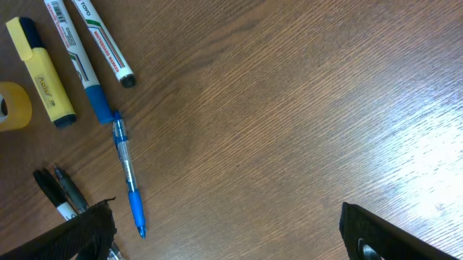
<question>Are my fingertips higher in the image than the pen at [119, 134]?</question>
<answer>No.</answer>
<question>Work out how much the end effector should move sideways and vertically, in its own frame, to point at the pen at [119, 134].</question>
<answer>It's 0.115 m left and 0.035 m down.</answer>
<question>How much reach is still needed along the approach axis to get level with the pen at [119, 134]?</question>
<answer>Looks like 0.147 m.</answer>
